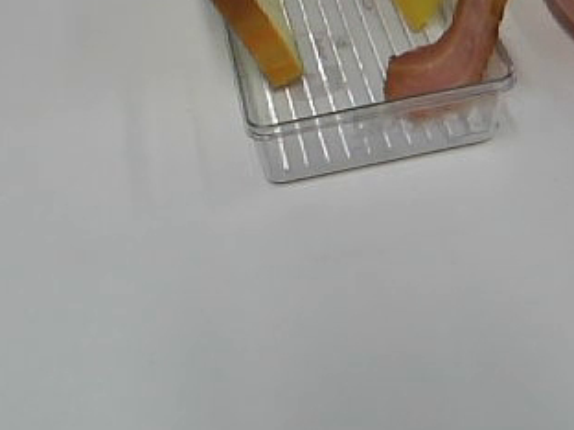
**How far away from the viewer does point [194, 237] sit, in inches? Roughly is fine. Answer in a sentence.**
The distance from the camera to point [194, 237] is 18 in.

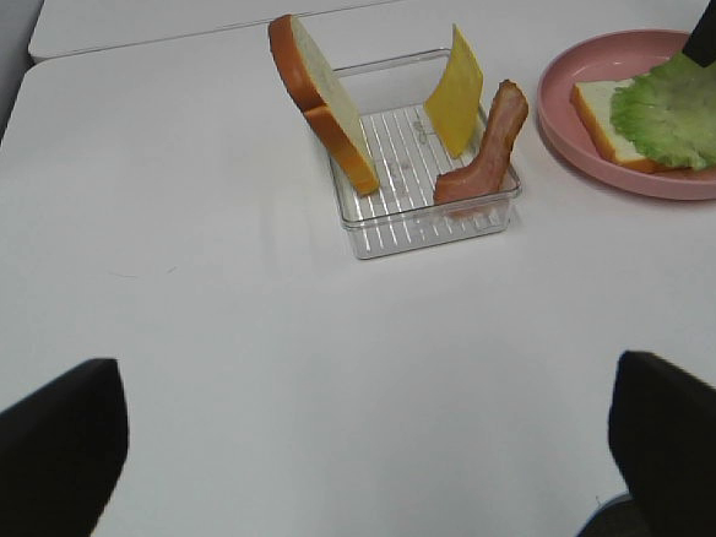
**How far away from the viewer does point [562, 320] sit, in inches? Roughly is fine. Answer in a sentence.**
The distance from the camera to point [562, 320] is 16 in.

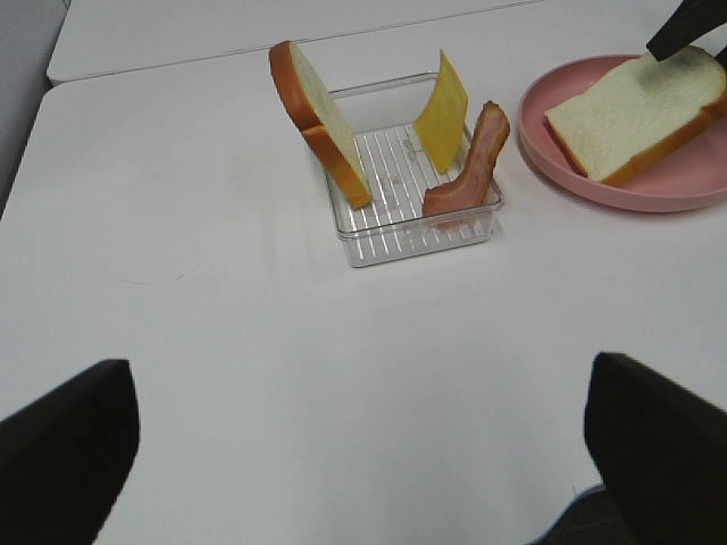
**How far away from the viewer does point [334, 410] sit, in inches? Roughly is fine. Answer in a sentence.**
The distance from the camera to point [334, 410] is 15 in.

